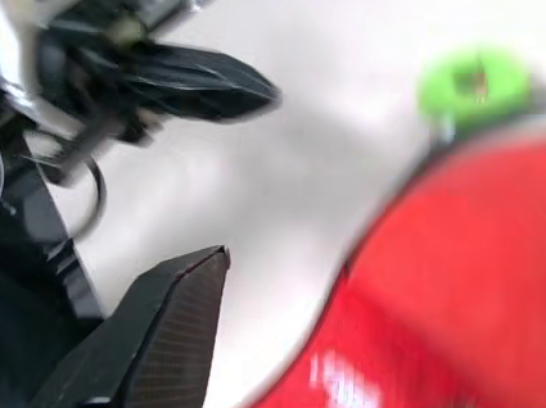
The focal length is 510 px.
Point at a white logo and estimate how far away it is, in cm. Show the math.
Location: (353, 399)
Endpoints: (326, 405), (362, 376)
Size in the image = √((362 - 326)² + (405 - 376)²) = 46 px
Real size ≈ 1.9 cm
Distance from the camera = focal length · real size / size in the image = 510 · 1.9 / 46 = 21.1 cm
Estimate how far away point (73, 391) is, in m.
0.059
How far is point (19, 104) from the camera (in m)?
0.223
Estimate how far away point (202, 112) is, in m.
0.222
